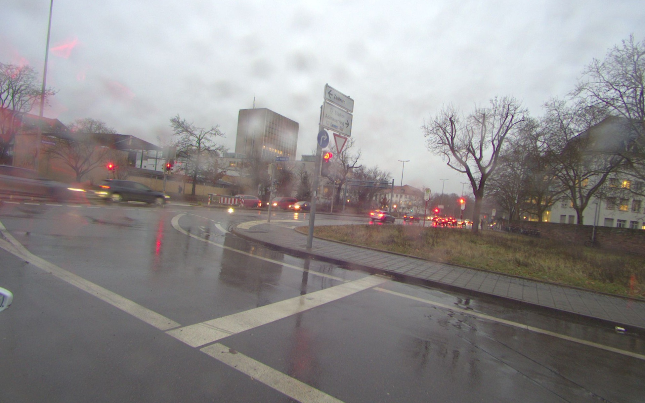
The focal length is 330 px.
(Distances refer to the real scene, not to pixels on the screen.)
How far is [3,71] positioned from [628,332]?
19.5 m

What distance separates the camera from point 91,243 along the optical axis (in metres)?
7.70

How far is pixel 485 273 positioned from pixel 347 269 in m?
4.32

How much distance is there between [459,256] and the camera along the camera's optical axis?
38.4 feet

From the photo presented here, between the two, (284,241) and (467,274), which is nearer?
(467,274)

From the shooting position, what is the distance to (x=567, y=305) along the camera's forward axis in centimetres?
718

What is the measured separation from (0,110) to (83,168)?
37866mm

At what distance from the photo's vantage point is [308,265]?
874cm

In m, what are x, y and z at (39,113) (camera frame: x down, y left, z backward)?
(-3.60, 10.93, -12.73)

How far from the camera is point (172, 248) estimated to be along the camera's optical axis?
853cm

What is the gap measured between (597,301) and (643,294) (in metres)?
2.34

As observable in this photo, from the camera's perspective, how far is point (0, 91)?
12.0 meters

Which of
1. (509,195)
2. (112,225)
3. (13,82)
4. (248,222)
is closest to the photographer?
(112,225)

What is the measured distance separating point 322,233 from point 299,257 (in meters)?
4.73

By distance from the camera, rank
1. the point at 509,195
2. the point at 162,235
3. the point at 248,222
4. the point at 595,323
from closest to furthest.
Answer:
the point at 595,323 < the point at 162,235 < the point at 248,222 < the point at 509,195

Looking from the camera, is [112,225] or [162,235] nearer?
[162,235]

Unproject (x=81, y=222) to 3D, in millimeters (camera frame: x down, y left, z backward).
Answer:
(383, 8127, -11099)

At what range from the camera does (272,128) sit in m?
10.9

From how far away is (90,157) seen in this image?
40.5m

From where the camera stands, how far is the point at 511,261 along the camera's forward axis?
1165 cm

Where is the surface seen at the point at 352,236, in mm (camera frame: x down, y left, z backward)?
(1109, -1253, -14483)

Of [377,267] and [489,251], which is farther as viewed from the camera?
[489,251]

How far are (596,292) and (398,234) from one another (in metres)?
8.72
